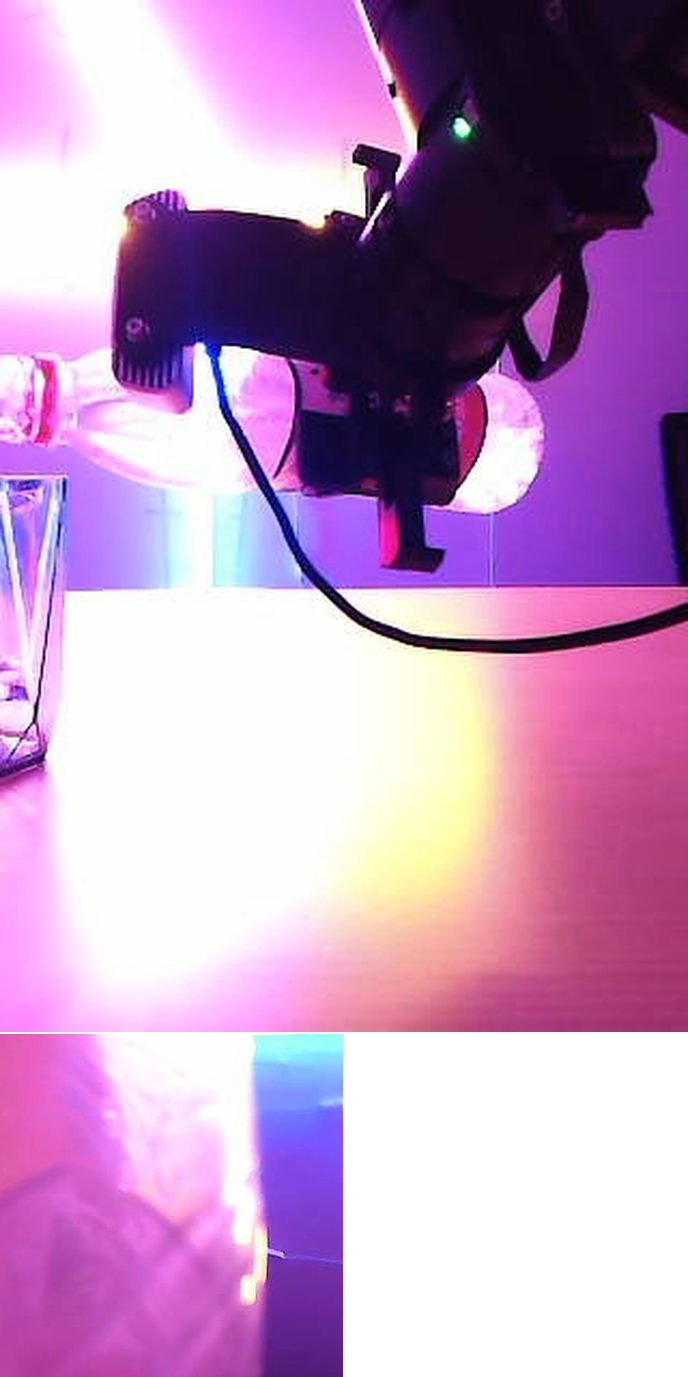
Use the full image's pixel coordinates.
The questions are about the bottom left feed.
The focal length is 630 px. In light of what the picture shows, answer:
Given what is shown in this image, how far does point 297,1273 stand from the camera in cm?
173.0

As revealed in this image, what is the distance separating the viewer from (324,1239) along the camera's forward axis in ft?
5.581

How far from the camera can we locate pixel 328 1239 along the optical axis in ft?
5.569

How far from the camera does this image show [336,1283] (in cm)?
170.1

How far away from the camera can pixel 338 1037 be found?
1.641m

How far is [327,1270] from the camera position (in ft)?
5.596

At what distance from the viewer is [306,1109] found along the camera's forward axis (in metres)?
1.690

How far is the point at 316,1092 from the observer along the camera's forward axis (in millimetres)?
1678
